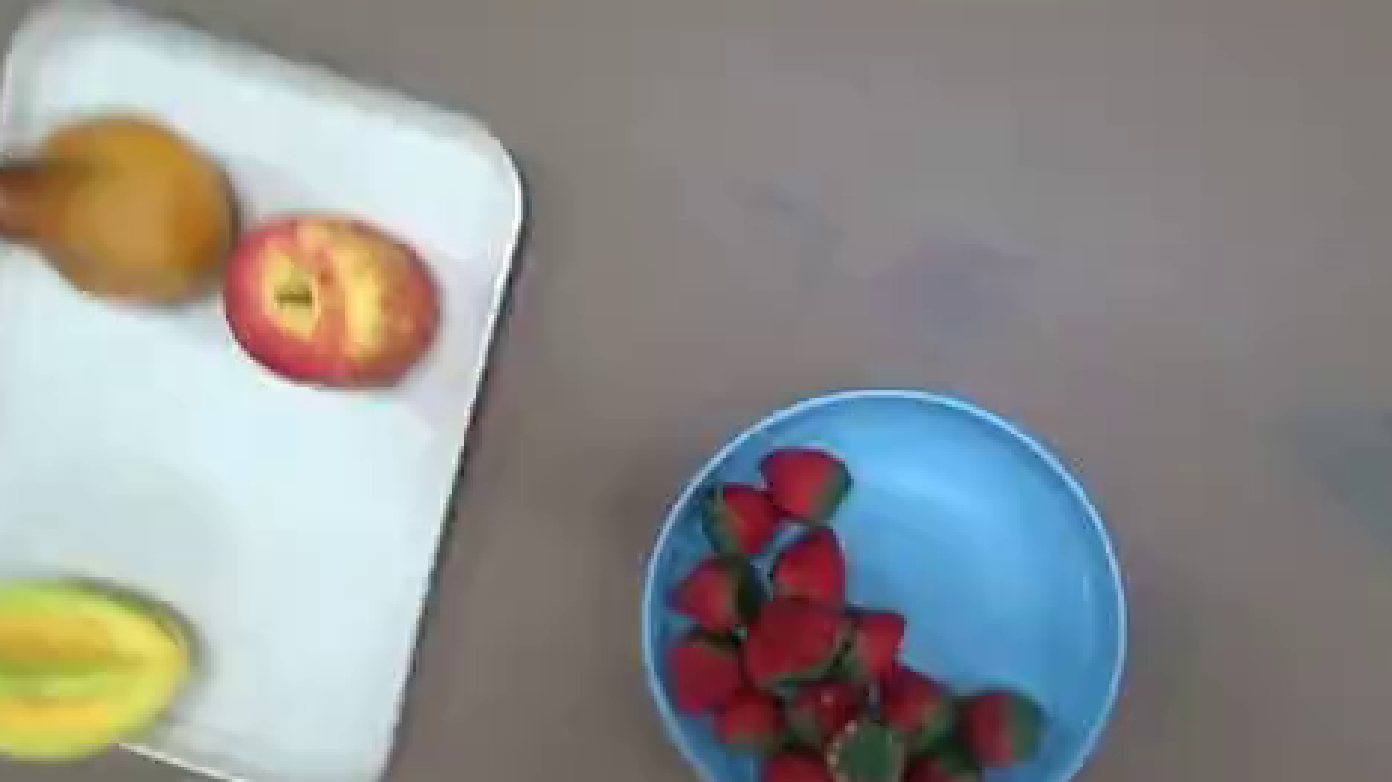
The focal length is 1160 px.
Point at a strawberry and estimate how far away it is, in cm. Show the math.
Pixel: (804, 477)
Opposite edges: (768, 487), (849, 487)
Apparent size = 849 - 768 = 81 px
Actual size: about 3.2 cm
Distance from the camera = focal length * actual size / apparent size = 1160 * 3.2 / 81 = 45.8 cm
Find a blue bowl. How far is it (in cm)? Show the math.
Pixel: (971, 533)
Opposite edges: (643, 624), (1125, 624)
Apparent size = 1125 - 643 = 482 px
Actual size: about 19.8 cm
Distance from the camera = focal length * actual size / apparent size = 1160 * 19.8 / 482 = 47.7 cm
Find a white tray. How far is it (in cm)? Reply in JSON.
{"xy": [117, 447], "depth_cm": 50.2}
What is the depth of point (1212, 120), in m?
0.460
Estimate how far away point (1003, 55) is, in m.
0.460
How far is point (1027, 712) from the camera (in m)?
0.482
